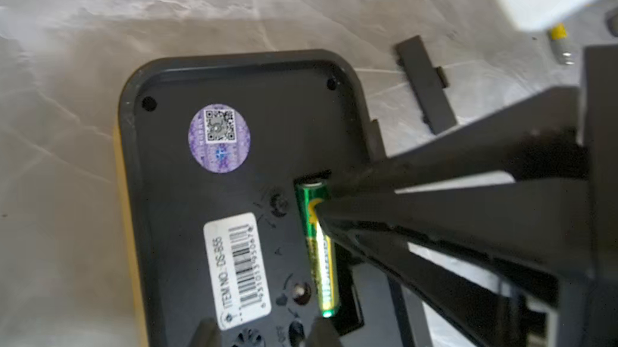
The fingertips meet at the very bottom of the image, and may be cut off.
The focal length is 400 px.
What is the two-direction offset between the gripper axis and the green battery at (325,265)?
Go 0.023 m to the right and 0.024 m down.
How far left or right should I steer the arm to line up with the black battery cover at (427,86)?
0.097 m to the right, roughly.
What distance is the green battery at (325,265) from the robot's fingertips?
It's 0.057 m.
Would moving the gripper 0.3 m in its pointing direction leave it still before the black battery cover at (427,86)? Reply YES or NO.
NO.
